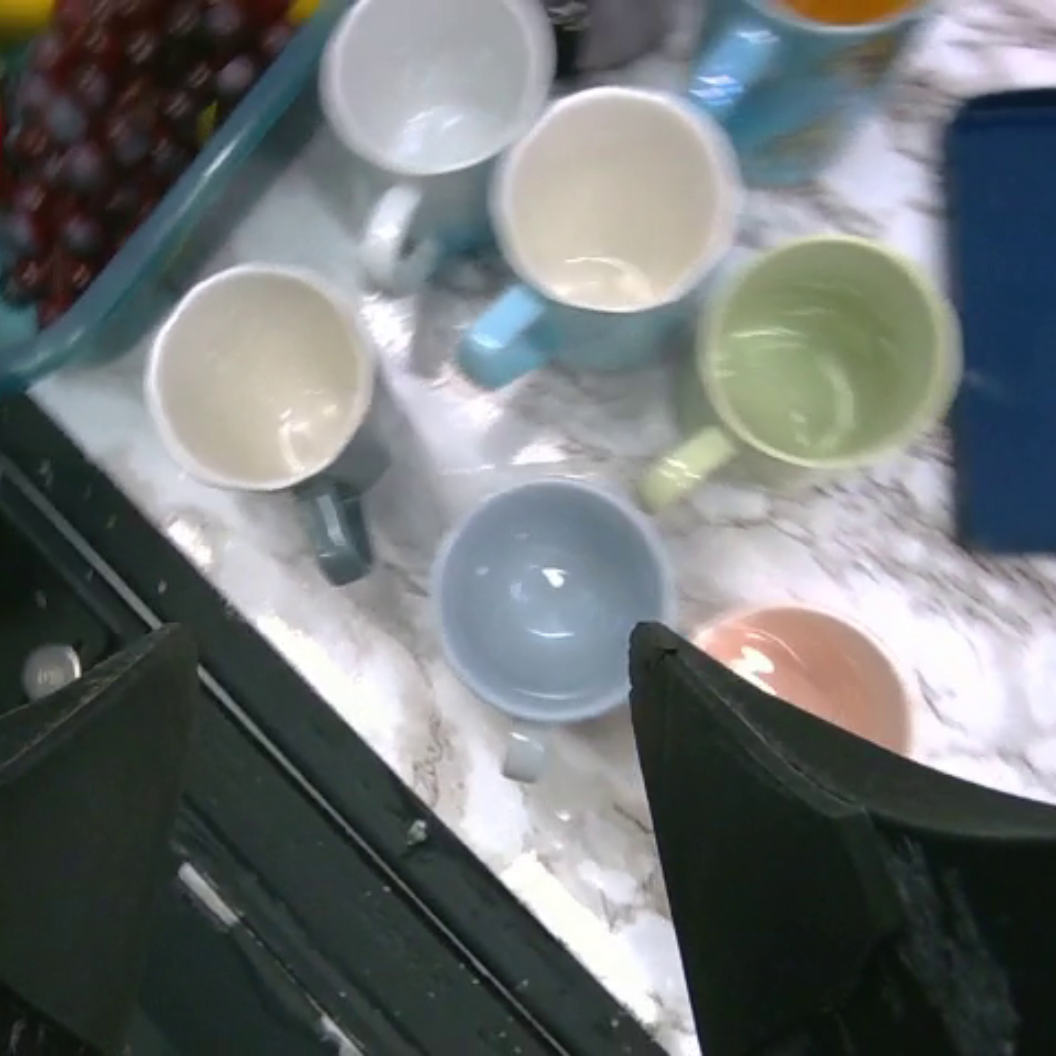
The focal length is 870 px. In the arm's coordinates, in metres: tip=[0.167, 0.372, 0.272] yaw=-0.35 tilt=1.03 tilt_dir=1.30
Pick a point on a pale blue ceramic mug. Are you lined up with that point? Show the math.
Pale blue ceramic mug: at (614, 199)
Where the gripper would land if lowered vertically: (495, 656)
Error right in the image ≈ 0.051 m
Error up in the image ≈ 0.173 m
Image right, in the arm's axes = (cos(yaw), sin(yaw)) = (cos(-0.35), sin(-0.35)) = (0.939, -0.343)
Image up, in the arm's axes = (-sin(yaw), cos(yaw)) = (0.343, 0.939)
Move = error right × image right + error up × image up = 0.051 × (0.939, -0.343) + 0.173 × (0.343, 0.939) = (0.107, 0.145) m
Goal = tip + move = (0.167, 0.372) + (0.107, 0.145) = (0.274, 0.517) m
Distance to move = √(0.107² + 0.145²) = 0.180 m
Lined up (within 0.02 m)? 0.180 ≥ 0.02, so no
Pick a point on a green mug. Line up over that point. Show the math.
Green mug: at (826, 364)
Where the gripper would land if lowered vertically: (495, 656)
Error right in the image ≈ 0.148 m
Error up in the image ≈ 0.129 m
Image right, in the arm's axes = (cos(yaw), sin(yaw)) = (cos(-0.35), sin(-0.35)) = (0.939, -0.343)
Image up, in the arm's axes = (-sin(yaw), cos(yaw)) = (0.343, 0.939)
Move = error right × image right + error up × image up = 0.148 × (0.939, -0.343) + 0.129 × (0.343, 0.939) = (0.183, 0.070) m
Goal = tip + move = (0.167, 0.372) + (0.183, 0.070) = (0.350, 0.442) m
Distance to move = √(0.183² + 0.070²) = 0.196 m
Lined up already (within 0.02 m)? 0.196 ≥ 0.02, so no
